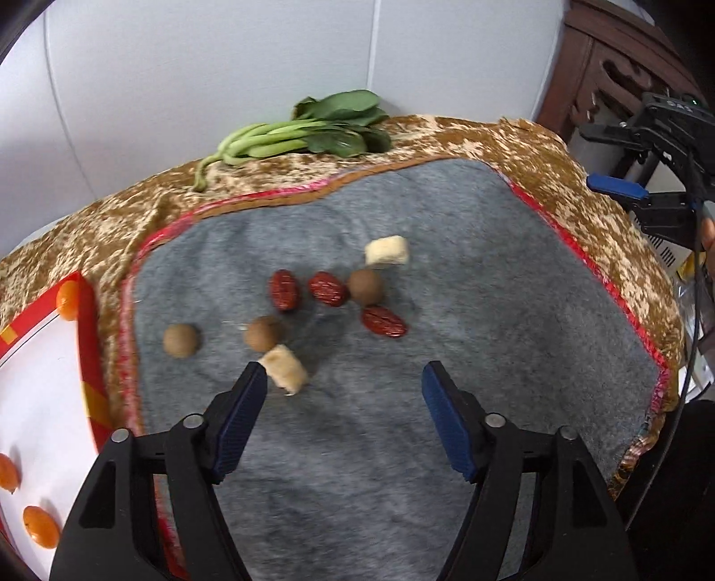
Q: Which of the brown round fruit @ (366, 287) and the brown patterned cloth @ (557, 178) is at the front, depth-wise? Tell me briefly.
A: The brown round fruit, I think.
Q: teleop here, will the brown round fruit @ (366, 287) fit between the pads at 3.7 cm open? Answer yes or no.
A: yes
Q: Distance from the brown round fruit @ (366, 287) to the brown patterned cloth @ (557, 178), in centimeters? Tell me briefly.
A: About 36.8 cm, straight-line.
